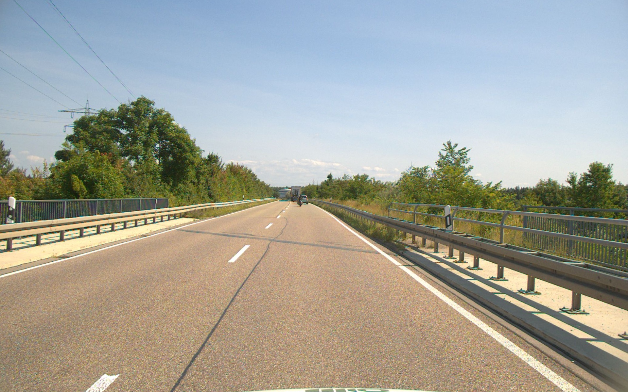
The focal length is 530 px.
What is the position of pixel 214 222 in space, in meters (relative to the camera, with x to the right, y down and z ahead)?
(-5.75, 1.56, 28.87)

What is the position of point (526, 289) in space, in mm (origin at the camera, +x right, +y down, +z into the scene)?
(3346, 1489, 8530)

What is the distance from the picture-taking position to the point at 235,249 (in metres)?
15.1

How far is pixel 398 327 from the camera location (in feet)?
20.4

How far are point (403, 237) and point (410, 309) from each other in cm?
1054

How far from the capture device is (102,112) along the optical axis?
119 feet

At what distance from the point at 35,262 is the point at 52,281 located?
2.77 m

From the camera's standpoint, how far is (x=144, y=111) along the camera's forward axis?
37.6 meters

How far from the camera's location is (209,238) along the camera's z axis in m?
18.6

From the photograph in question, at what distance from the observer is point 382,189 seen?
262ft

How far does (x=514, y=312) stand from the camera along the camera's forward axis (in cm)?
675

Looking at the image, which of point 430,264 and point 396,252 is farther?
point 396,252

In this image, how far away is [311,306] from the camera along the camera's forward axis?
7322mm

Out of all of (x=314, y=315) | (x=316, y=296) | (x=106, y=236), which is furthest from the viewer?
(x=106, y=236)

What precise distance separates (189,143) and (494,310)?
39.5m

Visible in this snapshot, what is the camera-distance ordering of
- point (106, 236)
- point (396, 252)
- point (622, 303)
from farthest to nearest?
1. point (106, 236)
2. point (396, 252)
3. point (622, 303)

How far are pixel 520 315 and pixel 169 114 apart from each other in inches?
1560

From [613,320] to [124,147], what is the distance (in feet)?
121

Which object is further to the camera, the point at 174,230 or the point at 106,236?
the point at 174,230

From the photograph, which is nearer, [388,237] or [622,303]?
[622,303]

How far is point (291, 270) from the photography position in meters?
10.8

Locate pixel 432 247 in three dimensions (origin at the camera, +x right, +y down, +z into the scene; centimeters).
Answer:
(323, 149, 1510)

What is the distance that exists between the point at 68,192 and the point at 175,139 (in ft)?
52.4
